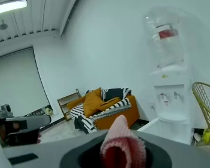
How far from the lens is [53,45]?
278.6cm

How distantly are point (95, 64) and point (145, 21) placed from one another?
4.204 feet

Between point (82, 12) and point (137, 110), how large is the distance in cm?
223.0

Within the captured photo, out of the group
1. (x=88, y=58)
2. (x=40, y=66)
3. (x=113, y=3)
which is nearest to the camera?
(x=113, y=3)

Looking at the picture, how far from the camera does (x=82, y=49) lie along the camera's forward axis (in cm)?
208.5

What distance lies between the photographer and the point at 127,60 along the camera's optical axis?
3.748 feet

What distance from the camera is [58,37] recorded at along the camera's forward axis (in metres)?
2.882

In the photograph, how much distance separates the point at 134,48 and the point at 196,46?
0.663 meters

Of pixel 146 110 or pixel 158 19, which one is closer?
pixel 158 19

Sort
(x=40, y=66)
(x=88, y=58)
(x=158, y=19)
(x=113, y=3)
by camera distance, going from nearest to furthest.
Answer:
1. (x=158, y=19)
2. (x=113, y=3)
3. (x=88, y=58)
4. (x=40, y=66)

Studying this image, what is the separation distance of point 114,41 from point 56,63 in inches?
91.46

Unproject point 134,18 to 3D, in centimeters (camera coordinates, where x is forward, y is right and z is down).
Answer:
(86.1, 31.5, -75.1)

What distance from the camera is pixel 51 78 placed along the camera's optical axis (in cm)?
271.7

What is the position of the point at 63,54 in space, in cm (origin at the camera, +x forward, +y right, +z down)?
(292.1, -140.8, -98.0)

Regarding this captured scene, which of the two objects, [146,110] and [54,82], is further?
[54,82]

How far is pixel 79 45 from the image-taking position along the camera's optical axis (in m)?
2.159

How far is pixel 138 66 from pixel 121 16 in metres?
0.685

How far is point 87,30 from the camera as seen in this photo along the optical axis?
170.1 centimetres

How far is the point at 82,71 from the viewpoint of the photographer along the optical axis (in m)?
2.385

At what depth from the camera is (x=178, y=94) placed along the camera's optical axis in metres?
0.529

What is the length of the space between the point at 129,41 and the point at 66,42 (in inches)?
104.98

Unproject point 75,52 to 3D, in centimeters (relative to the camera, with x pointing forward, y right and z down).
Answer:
(247.8, -85.8, -89.0)
